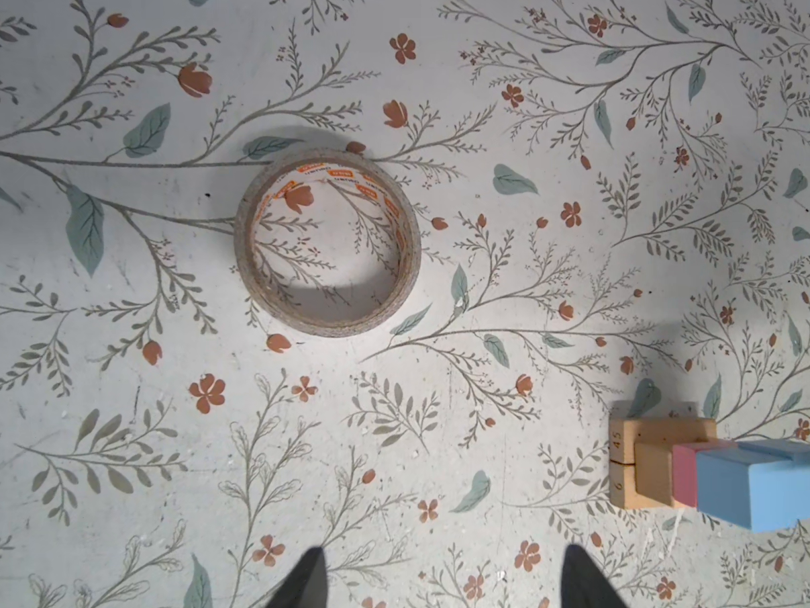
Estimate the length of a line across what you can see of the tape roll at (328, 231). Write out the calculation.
True size ≈ 9.0 cm
Opposite edges: (234, 243), (420, 243)
Size in pixels = 420 - 234 = 186 px
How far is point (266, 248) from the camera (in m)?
0.24
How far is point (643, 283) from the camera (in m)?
0.31
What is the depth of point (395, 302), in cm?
23.2
